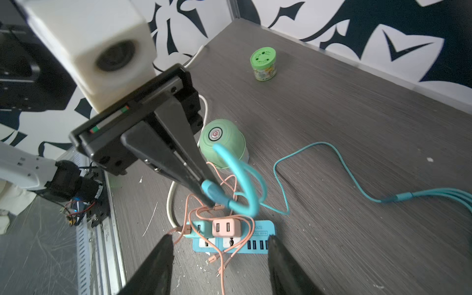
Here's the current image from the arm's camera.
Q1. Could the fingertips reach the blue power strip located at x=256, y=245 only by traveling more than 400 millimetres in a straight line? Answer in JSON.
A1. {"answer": false}

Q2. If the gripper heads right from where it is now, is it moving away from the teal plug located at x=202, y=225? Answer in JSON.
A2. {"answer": true}

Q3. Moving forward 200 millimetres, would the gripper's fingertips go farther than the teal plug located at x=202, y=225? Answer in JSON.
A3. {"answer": true}

